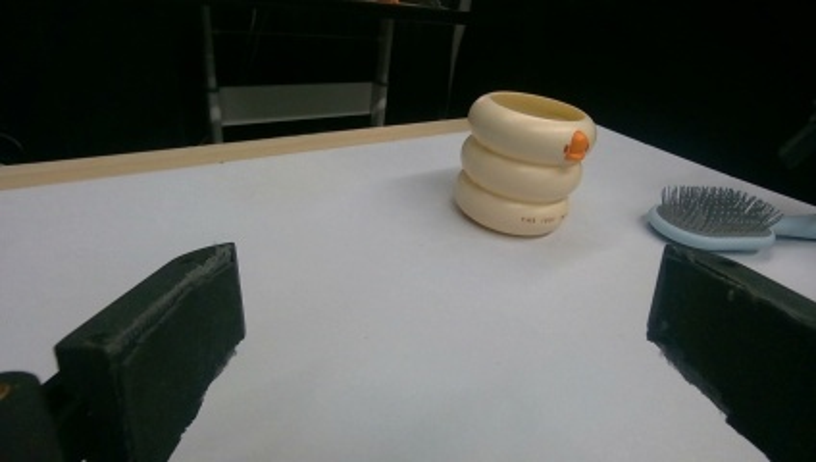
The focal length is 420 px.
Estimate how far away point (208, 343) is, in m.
0.074
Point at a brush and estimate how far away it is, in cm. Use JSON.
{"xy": [714, 218], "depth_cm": 38.5}
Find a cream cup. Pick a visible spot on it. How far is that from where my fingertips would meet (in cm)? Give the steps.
Where the fingertips would meet: pixel (443, 258), depth ≈ 11.4 cm
Cream cup: pixel (532, 128), depth ≈ 30.3 cm
Forward = object depth - fingertip depth = 30.3 - 11.4 = 18.9 cm
Right of the fingertips ≈ 8.0 cm
Down from the fingertips ≈ -8.3 cm
Total distance = √(forward² + right² + down²) = √(18.9² + 8.0² + (-8.3)²) = 22.1 cm
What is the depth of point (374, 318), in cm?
25.0
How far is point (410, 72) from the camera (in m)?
2.180
